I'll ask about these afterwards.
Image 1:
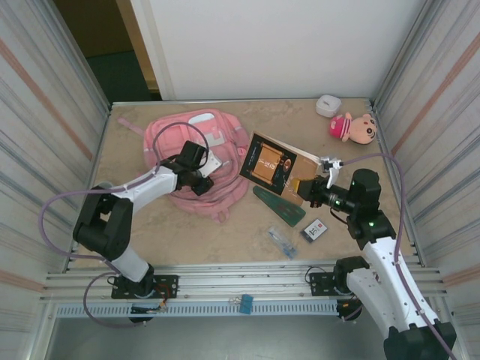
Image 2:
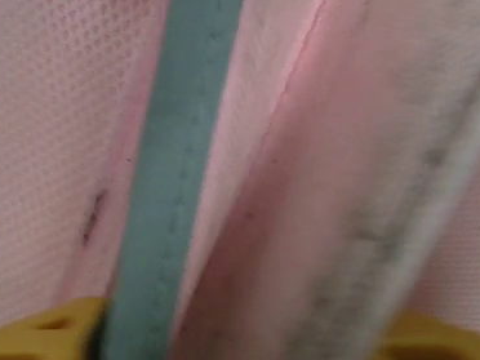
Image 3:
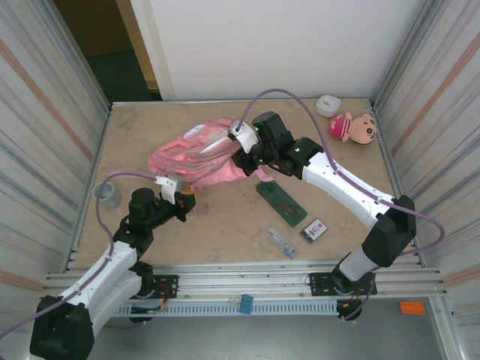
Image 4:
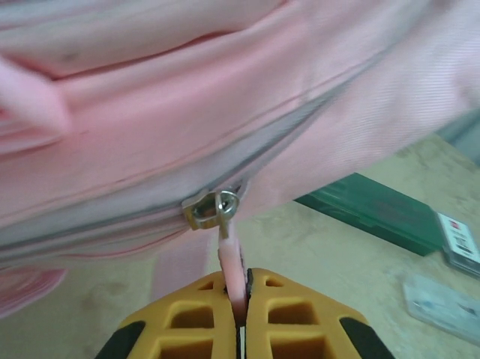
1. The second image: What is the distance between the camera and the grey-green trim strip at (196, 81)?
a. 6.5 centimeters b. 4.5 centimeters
a.
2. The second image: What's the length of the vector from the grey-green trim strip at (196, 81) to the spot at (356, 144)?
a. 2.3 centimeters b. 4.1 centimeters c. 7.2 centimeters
a.
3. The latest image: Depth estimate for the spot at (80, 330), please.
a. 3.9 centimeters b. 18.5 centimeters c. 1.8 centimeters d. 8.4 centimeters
b.
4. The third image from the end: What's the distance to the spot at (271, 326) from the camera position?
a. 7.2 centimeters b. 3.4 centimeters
a.
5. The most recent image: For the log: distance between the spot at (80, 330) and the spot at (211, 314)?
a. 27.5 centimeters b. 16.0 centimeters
b.
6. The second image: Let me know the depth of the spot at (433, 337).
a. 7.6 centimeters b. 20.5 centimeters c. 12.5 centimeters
a.
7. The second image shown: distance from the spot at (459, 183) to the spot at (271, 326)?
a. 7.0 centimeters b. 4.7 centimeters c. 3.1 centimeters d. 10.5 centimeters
c.
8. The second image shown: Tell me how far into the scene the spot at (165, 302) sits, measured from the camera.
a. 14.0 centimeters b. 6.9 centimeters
b.
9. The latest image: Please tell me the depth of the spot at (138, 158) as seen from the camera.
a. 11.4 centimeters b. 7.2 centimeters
b.
